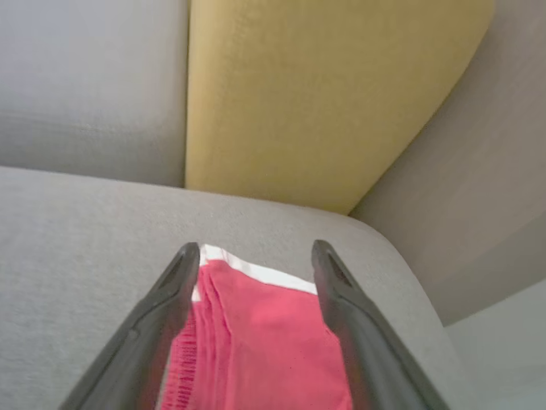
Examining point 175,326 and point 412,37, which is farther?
point 412,37

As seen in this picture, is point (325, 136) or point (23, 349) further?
point (325, 136)

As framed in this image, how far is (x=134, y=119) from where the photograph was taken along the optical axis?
42.1cm

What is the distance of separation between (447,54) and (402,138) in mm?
108

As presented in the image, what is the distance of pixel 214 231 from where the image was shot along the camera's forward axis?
0.282 meters

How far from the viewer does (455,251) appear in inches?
15.40

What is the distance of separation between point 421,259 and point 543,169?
7.22 inches

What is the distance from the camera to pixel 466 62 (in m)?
0.345

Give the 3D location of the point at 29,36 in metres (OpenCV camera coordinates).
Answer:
(-0.392, -0.274, 0.428)

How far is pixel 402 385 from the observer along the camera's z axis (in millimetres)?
56

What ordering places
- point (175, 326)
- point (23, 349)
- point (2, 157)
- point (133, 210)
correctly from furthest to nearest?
point (2, 157), point (133, 210), point (23, 349), point (175, 326)

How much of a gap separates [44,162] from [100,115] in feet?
0.334

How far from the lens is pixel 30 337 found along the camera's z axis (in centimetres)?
15.7

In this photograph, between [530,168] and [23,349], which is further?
[530,168]

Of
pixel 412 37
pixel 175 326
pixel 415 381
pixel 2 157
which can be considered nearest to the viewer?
pixel 415 381

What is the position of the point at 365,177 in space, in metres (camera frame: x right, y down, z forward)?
(0.144, -0.042, 0.455)

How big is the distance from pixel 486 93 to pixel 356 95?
0.586ft

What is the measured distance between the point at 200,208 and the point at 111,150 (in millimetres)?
201

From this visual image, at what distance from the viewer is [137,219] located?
25.9 centimetres

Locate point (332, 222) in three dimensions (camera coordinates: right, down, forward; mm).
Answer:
(78, 24, 379)

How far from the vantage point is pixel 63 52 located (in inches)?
17.15

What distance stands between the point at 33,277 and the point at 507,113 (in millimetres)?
511

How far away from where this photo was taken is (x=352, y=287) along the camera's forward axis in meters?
0.084
